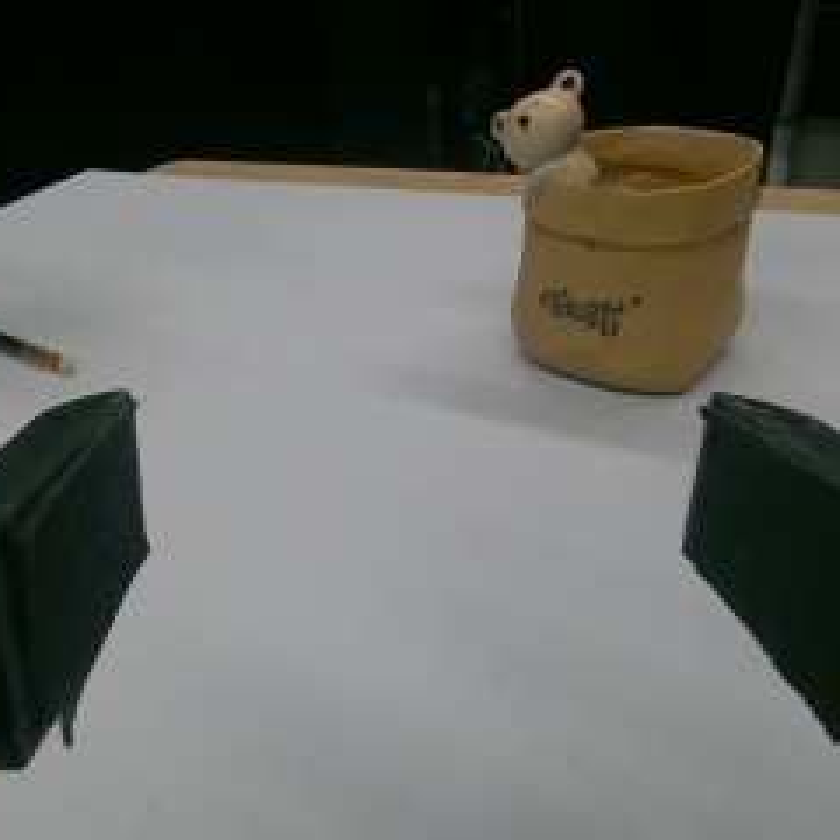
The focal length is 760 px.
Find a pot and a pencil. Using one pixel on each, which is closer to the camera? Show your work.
Pot: pixel (631, 264), depth ≈ 24.9 cm
Pencil: pixel (1, 341), depth ≈ 39.4 cm
Depths: 24.9 < 39.4
Closer to the camera: pot
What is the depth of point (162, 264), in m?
0.466
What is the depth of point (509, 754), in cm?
17.2
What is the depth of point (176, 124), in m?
1.319
